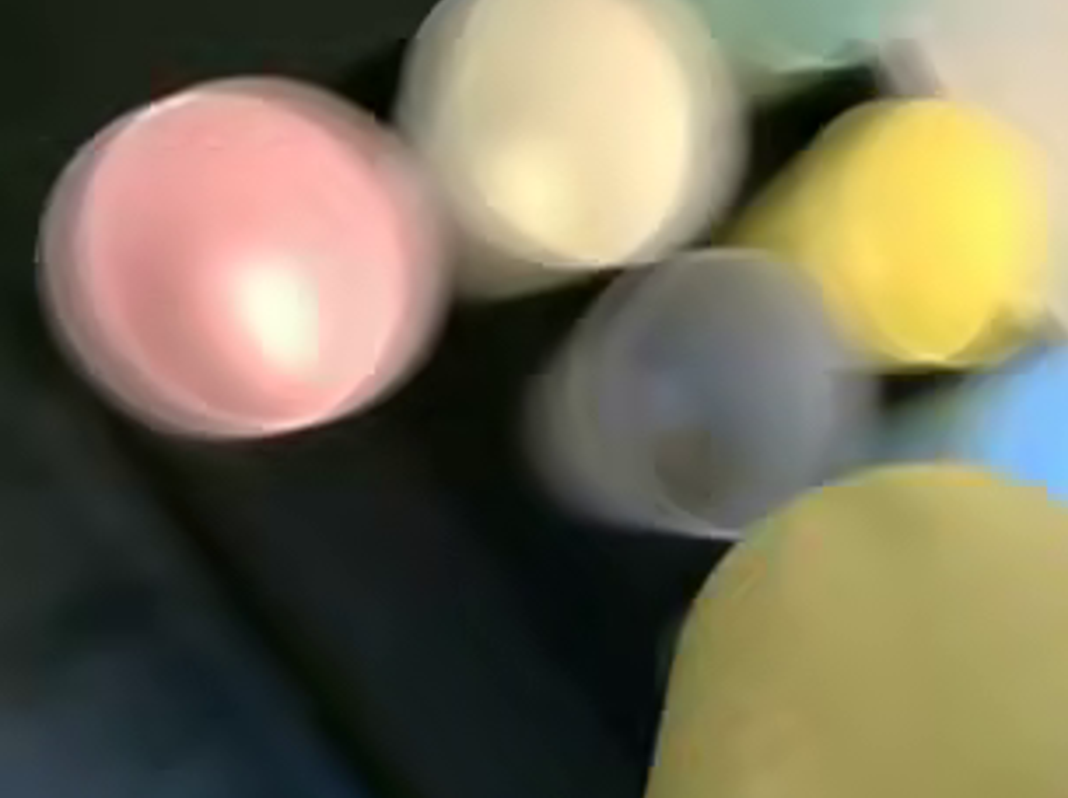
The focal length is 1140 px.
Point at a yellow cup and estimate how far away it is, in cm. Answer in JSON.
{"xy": [905, 211], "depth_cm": 33.0}
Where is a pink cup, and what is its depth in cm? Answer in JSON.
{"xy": [236, 239], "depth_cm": 26.0}
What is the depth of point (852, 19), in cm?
32.3
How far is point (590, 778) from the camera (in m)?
0.371
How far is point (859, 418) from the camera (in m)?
0.325
